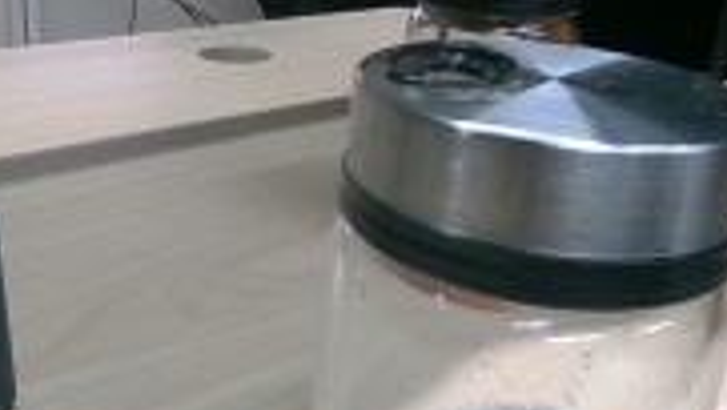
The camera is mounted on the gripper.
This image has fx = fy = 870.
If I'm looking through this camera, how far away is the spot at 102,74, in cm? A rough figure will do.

That's 53 cm.

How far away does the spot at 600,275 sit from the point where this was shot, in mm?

103 mm, roughly.

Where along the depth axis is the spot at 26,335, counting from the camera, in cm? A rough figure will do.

About 23 cm.

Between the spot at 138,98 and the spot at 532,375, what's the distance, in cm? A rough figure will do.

41 cm

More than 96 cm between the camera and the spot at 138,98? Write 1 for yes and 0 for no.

0

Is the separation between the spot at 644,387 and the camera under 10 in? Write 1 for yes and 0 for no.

1

